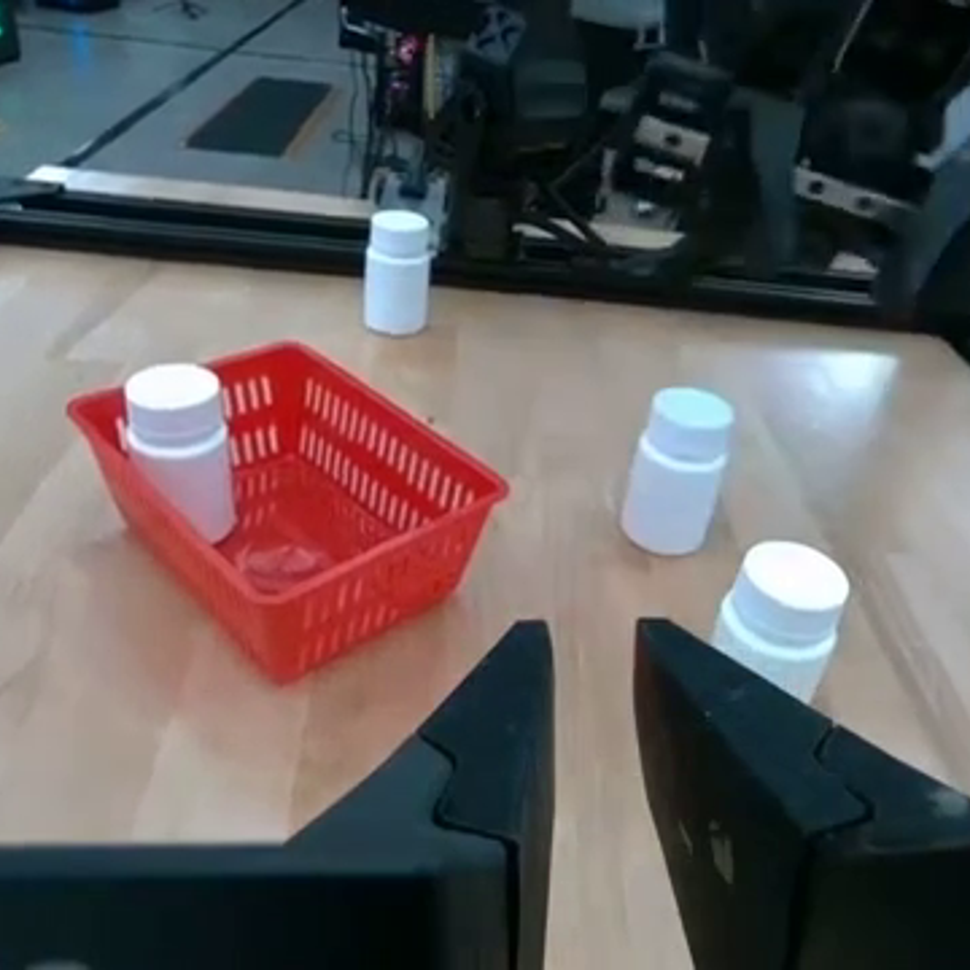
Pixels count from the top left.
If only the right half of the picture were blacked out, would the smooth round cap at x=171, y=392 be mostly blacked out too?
no
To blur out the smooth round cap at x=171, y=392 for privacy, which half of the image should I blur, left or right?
left
